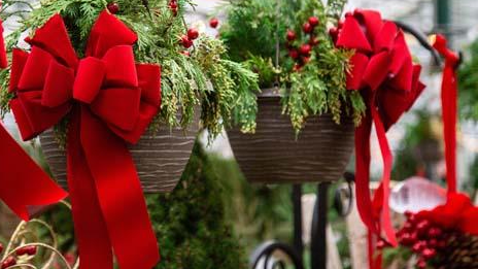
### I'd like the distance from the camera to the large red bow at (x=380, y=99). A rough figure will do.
2.6 m

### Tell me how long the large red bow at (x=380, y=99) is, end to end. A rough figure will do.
0.4 m

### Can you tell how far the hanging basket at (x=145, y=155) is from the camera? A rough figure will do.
2.2 m

